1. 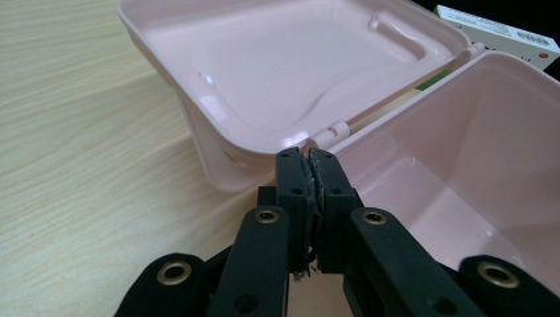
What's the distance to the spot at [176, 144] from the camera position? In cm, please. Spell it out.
Twenty-six centimetres
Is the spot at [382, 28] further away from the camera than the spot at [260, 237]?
Yes
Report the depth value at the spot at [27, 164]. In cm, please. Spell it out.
Twenty-two centimetres
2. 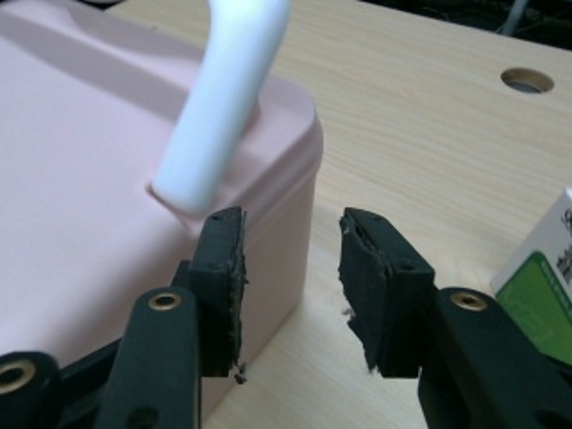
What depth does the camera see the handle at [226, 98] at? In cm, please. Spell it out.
Eleven centimetres
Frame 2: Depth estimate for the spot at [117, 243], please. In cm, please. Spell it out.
Twelve centimetres
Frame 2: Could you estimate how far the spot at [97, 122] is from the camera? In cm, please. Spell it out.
Sixteen centimetres
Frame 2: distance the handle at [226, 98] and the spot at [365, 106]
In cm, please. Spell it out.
Thirty-one centimetres
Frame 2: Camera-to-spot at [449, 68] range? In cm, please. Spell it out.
Forty-four centimetres
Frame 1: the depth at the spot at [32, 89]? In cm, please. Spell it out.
Twenty-six centimetres
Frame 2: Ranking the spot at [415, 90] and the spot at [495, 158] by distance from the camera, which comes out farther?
The spot at [415, 90]
